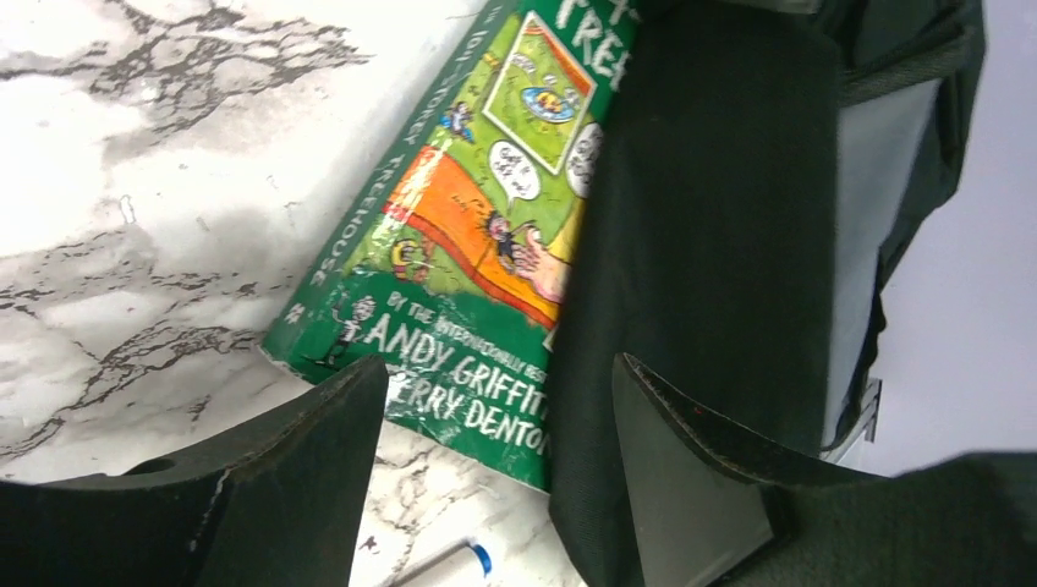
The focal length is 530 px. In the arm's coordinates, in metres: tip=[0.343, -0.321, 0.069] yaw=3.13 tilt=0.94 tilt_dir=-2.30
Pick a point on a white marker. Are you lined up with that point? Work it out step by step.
White marker: at (462, 563)
Where the gripper would land if lowered straight down: (447, 347)
Gap right in the picture ≈ 0.026 m
Gap up in the picture ≈ -0.113 m
Picture right, in the arm's axes = (cos(yaw), sin(yaw)) = (cos(3.13), sin(3.13)) = (-1.000, 0.012)
Picture up, in the arm's axes = (-sin(yaw), cos(yaw)) = (-0.012, -1.000)
Move = gap right × picture right + gap up × picture up = 0.026 × (-1.000, 0.012) + (-0.113) × (-0.012, -1.000) = (-0.025, 0.113) m
Target = tip + move = (0.343, -0.321) + (-0.025, 0.113) = (0.318, -0.208) m
Length of the move = √((-0.025)² + 0.113²) = 0.116 m
Lined up (within 0.02 m)? 0.116 ≥ 0.02, so no
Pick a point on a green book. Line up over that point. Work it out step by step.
Green book: at (433, 286)
Where the gripper would land if lowered straight down: (447, 347)
Gap right in the picture ≈ -0.003 m
Gap up in the picture ≈ 0.020 m
Picture right, in the arm's axes = (cos(yaw), sin(yaw)) = (cos(3.13), sin(3.13)) = (-1.000, 0.012)
Picture up, in the arm's axes = (-sin(yaw), cos(yaw)) = (-0.012, -1.000)
Move = gap right × picture right + gap up × picture up = -0.003 × (-1.000, 0.012) + 0.020 × (-0.012, -1.000) = (0.003, -0.020) m
Target = tip + move = (0.343, -0.321) + (0.003, -0.020) = (0.346, -0.341) m
Length of the move = √(0.003² + (-0.020)²) = 0.02022 m
Lined up already (within 0.02 m)? 0.02022 ≥ 0.02, so no
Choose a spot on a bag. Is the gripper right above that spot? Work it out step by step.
Bag: at (779, 165)
Where the gripper would land if lowered straight down: (447, 347)
Gap right in the picture ≈ 0.083 m
Gap up in the picture ≈ 0.056 m
Picture right, in the arm's axes = (cos(yaw), sin(yaw)) = (cos(3.13), sin(3.13)) = (-1.000, 0.012)
Picture up, in the arm's axes = (-sin(yaw), cos(yaw)) = (-0.012, -1.000)
Move = gap right × picture right + gap up × picture up = 0.083 × (-1.000, 0.012) + 0.056 × (-0.012, -1.000) = (-0.084, -0.055) m
Target = tip + move = (0.343, -0.321) + (-0.084, -0.055) = (0.259, -0.376) m
Length of the move = √((-0.084)² + (-0.055)²) = 0.100 m
Lined up (within 0.02 m)? 0.100 ≥ 0.02, so no
